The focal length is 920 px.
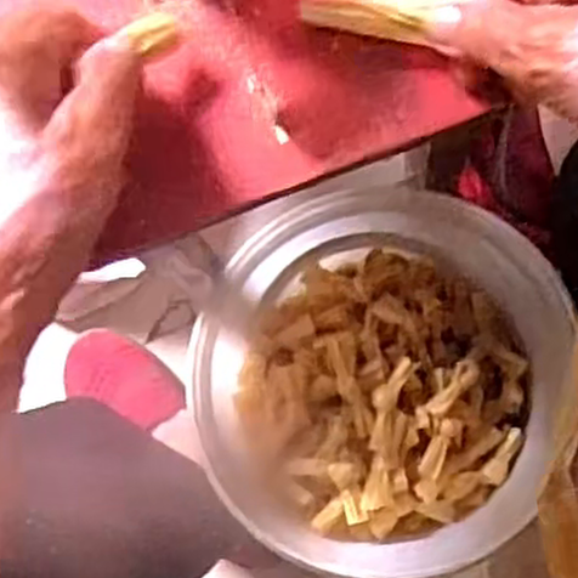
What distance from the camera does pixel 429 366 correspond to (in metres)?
0.66

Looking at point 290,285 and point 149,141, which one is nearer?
point 149,141

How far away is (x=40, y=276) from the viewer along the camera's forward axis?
27.6 centimetres

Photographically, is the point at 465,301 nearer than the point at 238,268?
No

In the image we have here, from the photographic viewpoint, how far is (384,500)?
0.62m

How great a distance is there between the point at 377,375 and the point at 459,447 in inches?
3.24

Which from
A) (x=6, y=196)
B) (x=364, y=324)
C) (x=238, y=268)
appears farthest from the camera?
(x=364, y=324)

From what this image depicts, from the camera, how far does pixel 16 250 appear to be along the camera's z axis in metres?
0.27

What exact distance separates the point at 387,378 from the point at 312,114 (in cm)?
31.9

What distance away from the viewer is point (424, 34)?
13.17 inches

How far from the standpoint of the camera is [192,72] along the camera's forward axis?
35.8 centimetres

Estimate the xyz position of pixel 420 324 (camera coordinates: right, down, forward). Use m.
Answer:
(0.093, 0.026, 0.658)

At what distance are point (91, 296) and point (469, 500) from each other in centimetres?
35.6

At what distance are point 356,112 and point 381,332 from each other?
1.110ft

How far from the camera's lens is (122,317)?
799 mm

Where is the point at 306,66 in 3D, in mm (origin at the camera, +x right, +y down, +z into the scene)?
(6, -80, 349)

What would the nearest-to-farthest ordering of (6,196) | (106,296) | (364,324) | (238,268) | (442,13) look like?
(6,196) < (442,13) < (238,268) < (364,324) < (106,296)

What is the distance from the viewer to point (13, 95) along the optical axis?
287 millimetres

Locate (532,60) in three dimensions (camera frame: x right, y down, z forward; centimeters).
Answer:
(7.4, -6.8, 29.1)

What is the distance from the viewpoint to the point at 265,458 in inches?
24.43

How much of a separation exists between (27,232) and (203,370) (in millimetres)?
326

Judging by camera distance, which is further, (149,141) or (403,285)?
(403,285)

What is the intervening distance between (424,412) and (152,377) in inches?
9.16
